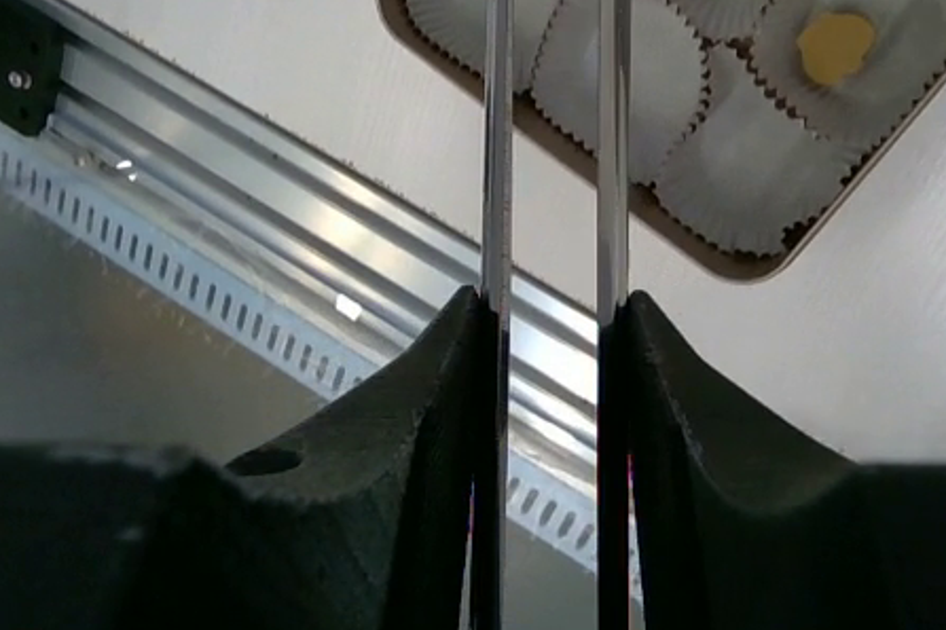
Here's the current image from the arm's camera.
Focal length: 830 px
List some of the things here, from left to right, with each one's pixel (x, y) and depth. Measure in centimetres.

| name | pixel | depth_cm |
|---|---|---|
| white paper liner | [750, 172] | 30.8 |
| beige round candy | [832, 47] | 29.5 |

